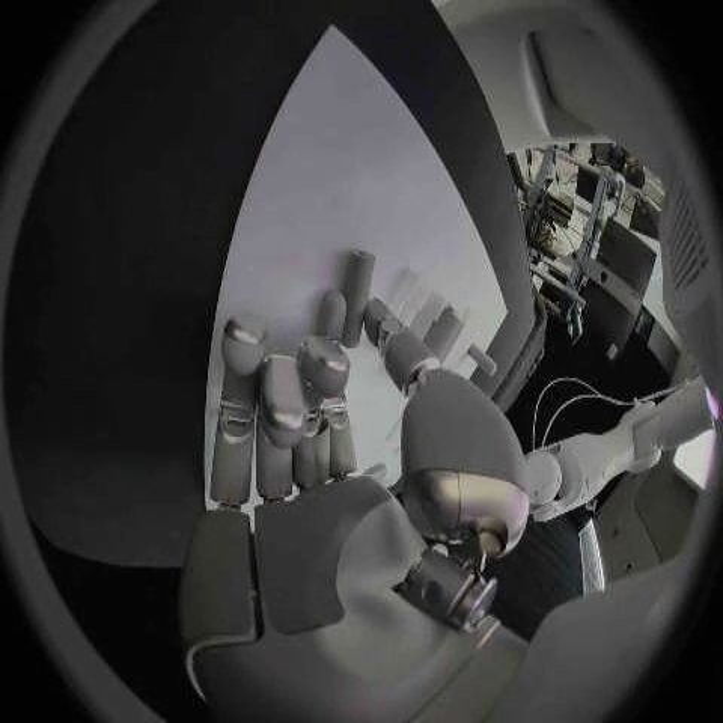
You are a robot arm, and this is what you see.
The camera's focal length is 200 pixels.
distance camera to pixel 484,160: 12.1 centimeters
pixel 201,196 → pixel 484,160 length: 20.4 centimeters
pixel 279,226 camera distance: 8.6 centimeters
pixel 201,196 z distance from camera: 6.4 centimeters
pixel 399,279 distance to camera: 13.9 centimeters
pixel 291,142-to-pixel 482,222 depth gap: 8.8 centimeters
